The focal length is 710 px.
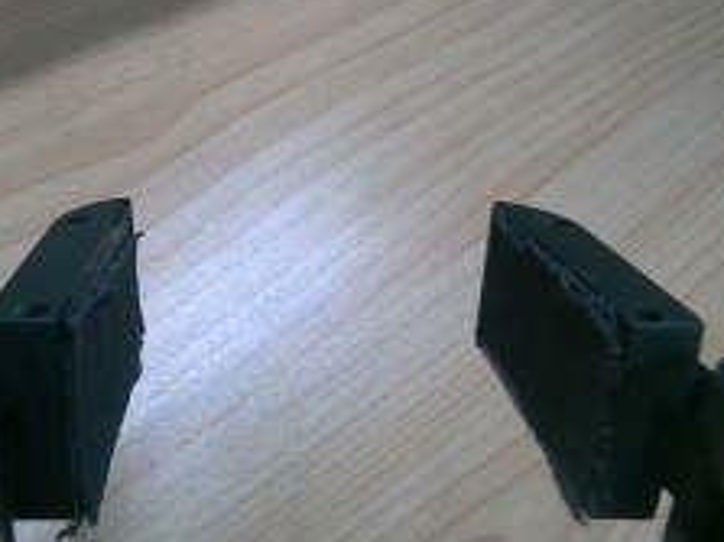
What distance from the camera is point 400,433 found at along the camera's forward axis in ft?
0.516

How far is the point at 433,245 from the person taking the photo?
0.608ft

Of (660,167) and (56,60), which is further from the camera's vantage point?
(660,167)

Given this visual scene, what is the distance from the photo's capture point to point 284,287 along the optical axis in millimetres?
165

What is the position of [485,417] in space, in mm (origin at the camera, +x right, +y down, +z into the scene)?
(27, 33, 166)

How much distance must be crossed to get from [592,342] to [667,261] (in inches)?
5.52

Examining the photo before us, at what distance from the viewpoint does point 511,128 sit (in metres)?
0.216

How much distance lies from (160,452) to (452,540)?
2.48 inches

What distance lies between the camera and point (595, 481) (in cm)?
8.5

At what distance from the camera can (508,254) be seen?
0.335ft

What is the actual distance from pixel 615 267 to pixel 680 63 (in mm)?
200

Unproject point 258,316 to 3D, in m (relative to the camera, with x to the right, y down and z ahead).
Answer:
(-0.024, 0.010, 0.159)

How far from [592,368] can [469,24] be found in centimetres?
17.7

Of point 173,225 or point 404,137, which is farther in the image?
point 404,137

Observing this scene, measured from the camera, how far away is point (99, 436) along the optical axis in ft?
0.282

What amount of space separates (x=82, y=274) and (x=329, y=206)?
103 millimetres

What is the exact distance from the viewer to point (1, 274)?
0.144 metres

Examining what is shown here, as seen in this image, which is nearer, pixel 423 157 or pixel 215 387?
pixel 215 387

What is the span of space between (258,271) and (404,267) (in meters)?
0.037

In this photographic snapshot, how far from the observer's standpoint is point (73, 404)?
76 mm

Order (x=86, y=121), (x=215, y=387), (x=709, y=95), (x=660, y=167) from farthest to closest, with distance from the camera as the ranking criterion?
(x=709, y=95)
(x=660, y=167)
(x=86, y=121)
(x=215, y=387)

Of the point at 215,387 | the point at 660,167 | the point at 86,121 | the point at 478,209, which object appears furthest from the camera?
the point at 660,167

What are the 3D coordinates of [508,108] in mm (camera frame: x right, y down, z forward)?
(43, -49, 220)
